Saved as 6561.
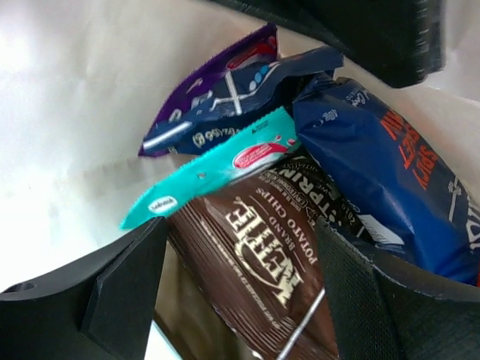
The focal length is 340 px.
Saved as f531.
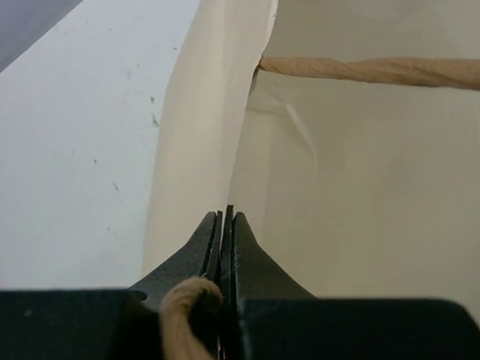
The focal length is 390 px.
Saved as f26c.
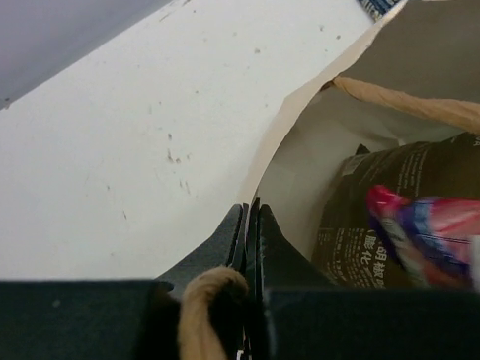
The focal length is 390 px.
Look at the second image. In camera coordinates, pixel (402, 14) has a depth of 17 inches.
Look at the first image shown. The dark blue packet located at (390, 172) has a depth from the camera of 7 inches.
